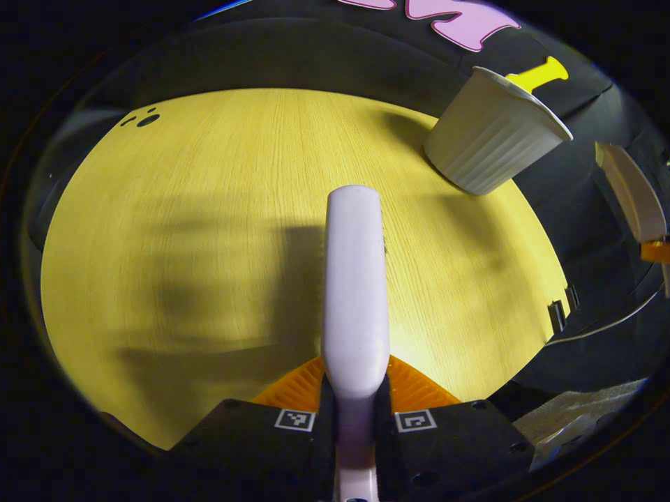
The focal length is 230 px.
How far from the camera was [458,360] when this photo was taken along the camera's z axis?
0.18 metres

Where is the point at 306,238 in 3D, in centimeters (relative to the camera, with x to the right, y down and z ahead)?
(-2.6, -1.3, 20.4)

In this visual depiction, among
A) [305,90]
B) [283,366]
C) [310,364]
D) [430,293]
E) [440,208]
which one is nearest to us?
[310,364]

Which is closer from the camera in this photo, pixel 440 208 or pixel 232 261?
pixel 232 261

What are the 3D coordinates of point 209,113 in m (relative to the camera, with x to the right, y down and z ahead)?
(-0.219, -0.262, 0.264)

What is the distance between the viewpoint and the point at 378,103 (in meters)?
0.41

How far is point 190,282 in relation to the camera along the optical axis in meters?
0.16

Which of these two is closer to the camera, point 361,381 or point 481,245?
point 361,381

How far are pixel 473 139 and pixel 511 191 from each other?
288 millimetres

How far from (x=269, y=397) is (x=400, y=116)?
55.2 cm

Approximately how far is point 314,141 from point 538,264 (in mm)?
473

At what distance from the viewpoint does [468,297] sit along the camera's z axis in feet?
0.72

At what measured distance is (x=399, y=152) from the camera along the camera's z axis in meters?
0.31

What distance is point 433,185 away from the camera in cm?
29.4

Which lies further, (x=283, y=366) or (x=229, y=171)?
(x=229, y=171)

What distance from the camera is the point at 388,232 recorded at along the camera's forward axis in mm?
231

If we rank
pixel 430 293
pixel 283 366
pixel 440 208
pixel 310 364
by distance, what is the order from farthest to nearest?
pixel 440 208 → pixel 430 293 → pixel 283 366 → pixel 310 364

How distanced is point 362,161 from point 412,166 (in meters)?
0.08

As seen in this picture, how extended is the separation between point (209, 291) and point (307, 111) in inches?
13.74

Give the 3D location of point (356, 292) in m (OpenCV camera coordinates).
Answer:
(0.011, 0.024, 0.110)

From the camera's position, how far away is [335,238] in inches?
4.99

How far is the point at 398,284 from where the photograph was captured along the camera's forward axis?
20.7 centimetres

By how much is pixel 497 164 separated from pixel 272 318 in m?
0.35
